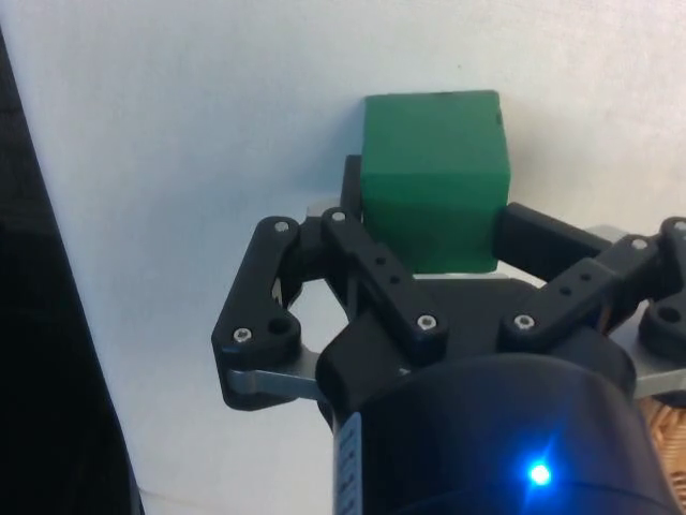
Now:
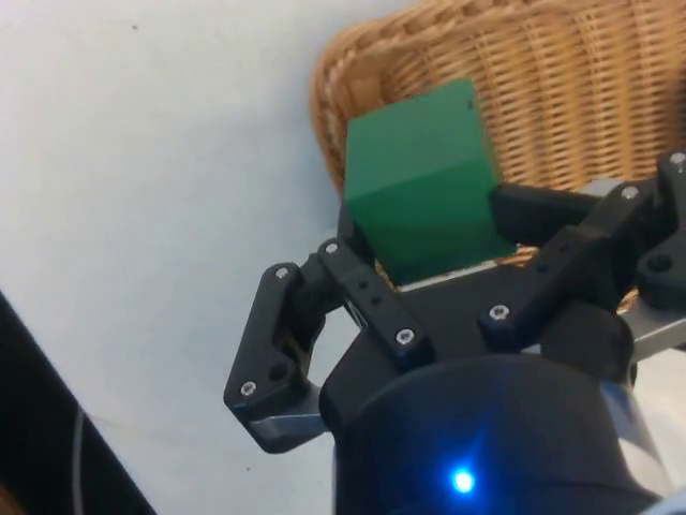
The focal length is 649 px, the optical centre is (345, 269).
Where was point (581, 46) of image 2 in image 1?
out of view
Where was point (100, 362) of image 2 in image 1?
[190, 479]
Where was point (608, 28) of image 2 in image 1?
out of view
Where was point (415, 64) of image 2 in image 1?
out of view
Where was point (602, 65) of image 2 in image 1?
out of view
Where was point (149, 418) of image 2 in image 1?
out of view
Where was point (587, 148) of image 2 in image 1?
out of view
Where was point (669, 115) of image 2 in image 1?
out of view
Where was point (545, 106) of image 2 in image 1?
out of view
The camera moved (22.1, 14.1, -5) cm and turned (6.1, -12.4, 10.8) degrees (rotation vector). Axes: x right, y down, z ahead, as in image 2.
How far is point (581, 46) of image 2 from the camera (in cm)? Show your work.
In image 1: out of view, so can't triangulate
Depth ~ 32.3 cm
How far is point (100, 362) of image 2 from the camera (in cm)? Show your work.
In image 1: (190, 479)
Lens distortion: small
Corrected for the turn = (190, 479) rotated by (-6.1, 12.4, -10.8) degrees = (378, 566)
Parallax in x = 378 - 100 = 278 px
Pixels from centre = 378 - 345 = 33 px
Depth = (focal length * move right - pixels from centre * move ahead) / parallax = (649 * 22.1 - 33 * (-5)) / 278 = (14342.9 - (-165)) / 278 = 14507.9 / 278 = 52.2 cm
